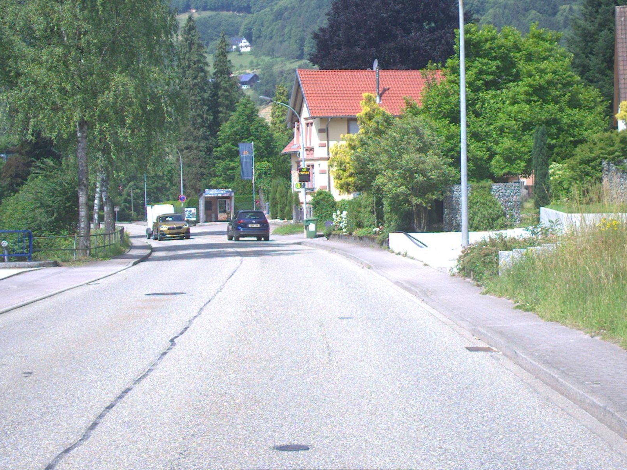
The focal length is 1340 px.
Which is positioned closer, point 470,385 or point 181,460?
point 181,460

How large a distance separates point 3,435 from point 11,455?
92cm

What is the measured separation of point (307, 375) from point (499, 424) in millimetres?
3185

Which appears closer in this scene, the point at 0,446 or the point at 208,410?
the point at 0,446

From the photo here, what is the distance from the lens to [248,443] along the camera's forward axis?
8917 mm

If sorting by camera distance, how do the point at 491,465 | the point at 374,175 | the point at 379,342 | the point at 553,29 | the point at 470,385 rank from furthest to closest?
the point at 553,29 → the point at 374,175 → the point at 379,342 → the point at 470,385 → the point at 491,465

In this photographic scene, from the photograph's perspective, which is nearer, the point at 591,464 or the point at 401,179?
the point at 591,464

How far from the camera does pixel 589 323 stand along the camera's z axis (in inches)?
620

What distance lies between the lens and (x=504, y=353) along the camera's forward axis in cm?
1449

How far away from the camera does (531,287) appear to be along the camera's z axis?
2131 cm

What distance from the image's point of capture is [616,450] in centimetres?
867

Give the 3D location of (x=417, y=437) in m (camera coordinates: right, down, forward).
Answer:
(0.71, 1.36, 9.07)

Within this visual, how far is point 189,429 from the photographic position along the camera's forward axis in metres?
9.48

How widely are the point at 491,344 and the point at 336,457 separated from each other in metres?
7.39

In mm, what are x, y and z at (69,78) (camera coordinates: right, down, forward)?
(-7722, -4893, 42436)

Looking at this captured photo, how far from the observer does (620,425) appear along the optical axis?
373 inches

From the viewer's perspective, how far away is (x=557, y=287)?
64.4 feet

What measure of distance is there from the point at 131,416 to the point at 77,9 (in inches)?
1304

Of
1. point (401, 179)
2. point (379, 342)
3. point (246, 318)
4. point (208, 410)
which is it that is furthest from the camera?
point (401, 179)

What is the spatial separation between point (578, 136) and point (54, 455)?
157ft

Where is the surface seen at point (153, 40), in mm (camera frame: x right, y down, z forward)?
(-6280, -7569, 52590)

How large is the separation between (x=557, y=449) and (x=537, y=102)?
47552 mm

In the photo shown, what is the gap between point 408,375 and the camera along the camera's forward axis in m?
12.6
